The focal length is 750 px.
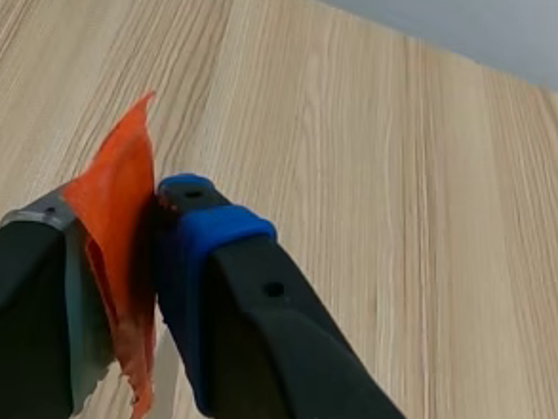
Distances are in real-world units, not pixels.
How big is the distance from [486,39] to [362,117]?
0.806ft

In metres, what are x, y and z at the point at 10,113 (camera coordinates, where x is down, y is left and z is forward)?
(-0.063, 0.176, 0.475)

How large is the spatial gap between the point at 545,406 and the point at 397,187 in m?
0.180

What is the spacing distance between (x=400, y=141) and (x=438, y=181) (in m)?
0.044

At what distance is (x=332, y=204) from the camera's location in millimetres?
530

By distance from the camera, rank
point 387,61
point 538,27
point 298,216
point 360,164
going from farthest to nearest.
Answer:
point 538,27 > point 387,61 > point 360,164 > point 298,216

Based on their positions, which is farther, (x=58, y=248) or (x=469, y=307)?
(x=469, y=307)

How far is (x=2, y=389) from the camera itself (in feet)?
0.275

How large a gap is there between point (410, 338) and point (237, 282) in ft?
1.339

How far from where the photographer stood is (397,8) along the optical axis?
0.824m

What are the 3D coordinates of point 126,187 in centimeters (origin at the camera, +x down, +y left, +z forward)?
(-0.3, 2.4, 11.5)

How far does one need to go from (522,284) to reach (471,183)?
0.092m

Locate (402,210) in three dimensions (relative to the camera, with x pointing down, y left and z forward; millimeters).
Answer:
(0, -89, 553)

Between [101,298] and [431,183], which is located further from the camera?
[431,183]

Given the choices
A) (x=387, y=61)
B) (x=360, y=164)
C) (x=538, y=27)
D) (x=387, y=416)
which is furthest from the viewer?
(x=538, y=27)

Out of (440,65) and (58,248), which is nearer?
(58,248)

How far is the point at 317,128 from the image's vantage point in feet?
1.882

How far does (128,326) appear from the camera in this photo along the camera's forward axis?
12.0cm

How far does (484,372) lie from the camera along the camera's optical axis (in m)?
0.488

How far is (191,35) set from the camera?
0.587 meters

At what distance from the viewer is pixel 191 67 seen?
1.852 feet

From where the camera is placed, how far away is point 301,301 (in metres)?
0.089

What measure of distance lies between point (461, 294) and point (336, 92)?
0.192m
